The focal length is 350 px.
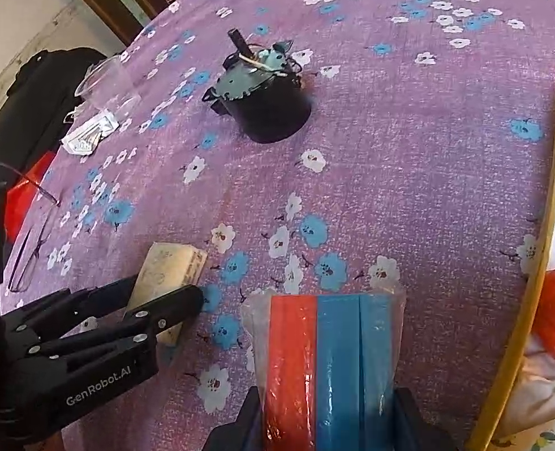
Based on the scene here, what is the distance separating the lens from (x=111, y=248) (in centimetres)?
29.9

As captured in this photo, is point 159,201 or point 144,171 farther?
point 144,171

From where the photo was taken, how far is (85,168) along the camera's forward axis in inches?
16.70

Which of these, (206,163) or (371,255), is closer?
(371,255)

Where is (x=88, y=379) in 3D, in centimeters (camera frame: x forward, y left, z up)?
(11.9, 8.1, -5.8)

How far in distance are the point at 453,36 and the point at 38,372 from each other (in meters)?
0.380

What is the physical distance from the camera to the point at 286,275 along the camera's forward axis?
20.2 cm

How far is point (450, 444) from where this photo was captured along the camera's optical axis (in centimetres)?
6.9

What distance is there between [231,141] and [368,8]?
23.2cm

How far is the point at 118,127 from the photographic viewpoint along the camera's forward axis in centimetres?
43.6

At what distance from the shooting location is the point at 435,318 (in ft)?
0.501

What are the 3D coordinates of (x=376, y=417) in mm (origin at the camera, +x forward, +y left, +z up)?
(92, -30, -59)

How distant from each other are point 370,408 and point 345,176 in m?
0.156

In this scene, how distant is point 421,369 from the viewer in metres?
0.143

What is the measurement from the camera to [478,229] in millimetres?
166

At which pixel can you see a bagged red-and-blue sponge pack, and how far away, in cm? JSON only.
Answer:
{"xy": [331, 406], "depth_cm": 9.6}

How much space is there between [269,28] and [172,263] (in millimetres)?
331

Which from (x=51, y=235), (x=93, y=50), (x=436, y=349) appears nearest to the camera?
(x=436, y=349)
